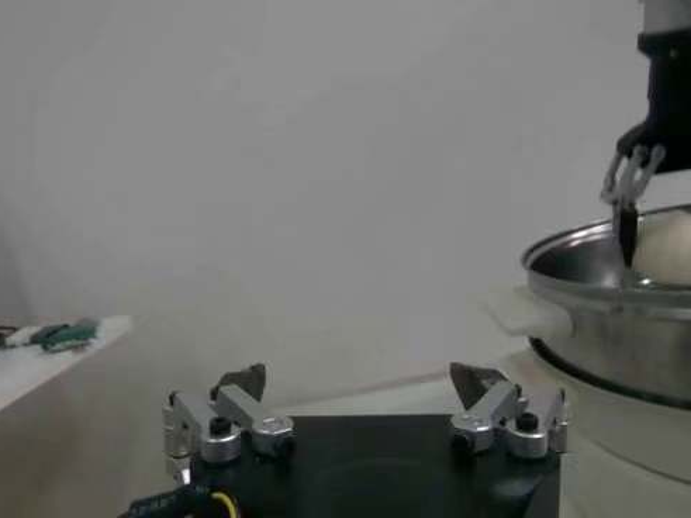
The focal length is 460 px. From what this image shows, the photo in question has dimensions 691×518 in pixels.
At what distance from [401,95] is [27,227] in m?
0.594

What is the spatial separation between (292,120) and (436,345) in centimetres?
39.4

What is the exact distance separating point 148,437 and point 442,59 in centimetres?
73.9

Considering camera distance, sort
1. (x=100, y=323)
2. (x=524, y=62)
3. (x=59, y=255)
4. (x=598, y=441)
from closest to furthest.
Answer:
(x=598, y=441) < (x=100, y=323) < (x=524, y=62) < (x=59, y=255)

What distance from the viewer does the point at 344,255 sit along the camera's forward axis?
683mm

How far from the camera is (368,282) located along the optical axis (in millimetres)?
689

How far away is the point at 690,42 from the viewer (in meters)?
0.335

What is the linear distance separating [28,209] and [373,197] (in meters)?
0.523

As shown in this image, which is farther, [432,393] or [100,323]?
[432,393]

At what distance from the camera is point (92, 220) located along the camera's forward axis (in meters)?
0.687

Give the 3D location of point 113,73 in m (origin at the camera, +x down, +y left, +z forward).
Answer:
(-0.262, 0.330, 0.647)

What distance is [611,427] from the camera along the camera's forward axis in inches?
12.69

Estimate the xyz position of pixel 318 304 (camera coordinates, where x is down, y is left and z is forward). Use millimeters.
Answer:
(69, 41, 699)

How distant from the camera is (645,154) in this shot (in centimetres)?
38.4

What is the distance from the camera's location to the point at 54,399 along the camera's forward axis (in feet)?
2.453

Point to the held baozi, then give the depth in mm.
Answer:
(683,247), 394 mm

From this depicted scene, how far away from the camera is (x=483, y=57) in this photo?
24.54 inches
